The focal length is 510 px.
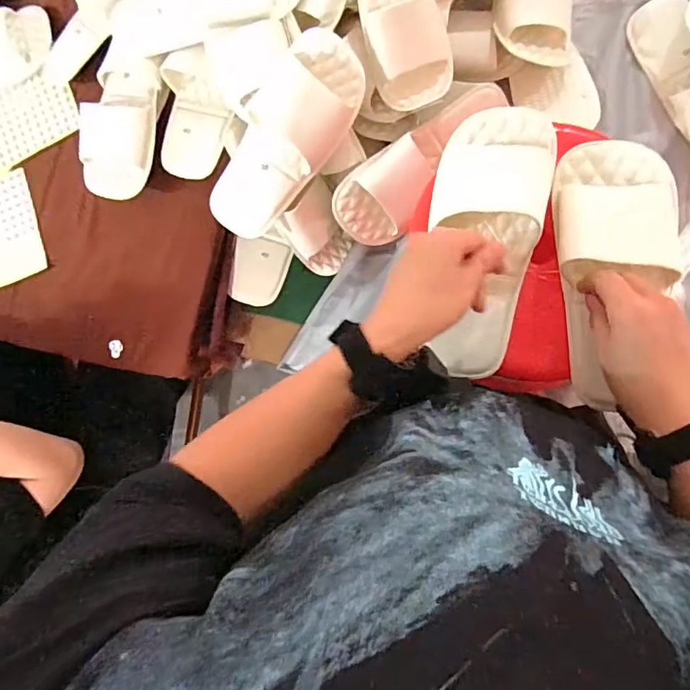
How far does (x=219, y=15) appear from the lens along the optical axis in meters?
0.629

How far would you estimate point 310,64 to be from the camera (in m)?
0.595

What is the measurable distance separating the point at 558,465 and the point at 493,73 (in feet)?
1.930

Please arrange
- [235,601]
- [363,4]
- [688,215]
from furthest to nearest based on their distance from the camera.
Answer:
[688,215] → [363,4] → [235,601]

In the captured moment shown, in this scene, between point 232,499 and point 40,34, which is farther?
point 40,34

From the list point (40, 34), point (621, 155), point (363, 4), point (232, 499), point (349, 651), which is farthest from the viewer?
point (40, 34)

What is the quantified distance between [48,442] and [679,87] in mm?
1000

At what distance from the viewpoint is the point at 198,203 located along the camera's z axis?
704 mm

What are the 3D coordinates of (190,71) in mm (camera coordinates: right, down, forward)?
(-203, -361, 670)

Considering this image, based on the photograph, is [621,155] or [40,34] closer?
[621,155]

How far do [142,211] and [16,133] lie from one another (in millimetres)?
226

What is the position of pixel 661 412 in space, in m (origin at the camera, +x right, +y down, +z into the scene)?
(0.228, 0.048, 0.354)

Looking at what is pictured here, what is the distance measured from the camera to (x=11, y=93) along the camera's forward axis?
2.461 ft

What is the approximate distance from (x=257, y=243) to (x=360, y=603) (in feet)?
2.056

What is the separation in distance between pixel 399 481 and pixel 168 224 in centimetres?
59.8

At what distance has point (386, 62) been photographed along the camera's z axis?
1.926 ft

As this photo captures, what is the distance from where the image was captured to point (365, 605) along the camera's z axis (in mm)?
185

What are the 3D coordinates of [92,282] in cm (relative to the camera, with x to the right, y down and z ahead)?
(-35.9, -9.1, 74.7)

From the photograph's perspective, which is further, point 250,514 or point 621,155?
point 621,155

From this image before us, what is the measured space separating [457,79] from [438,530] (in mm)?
662

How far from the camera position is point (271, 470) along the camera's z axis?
374mm

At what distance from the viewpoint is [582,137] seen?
0.462 metres

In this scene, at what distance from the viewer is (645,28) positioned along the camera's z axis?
26.23 inches
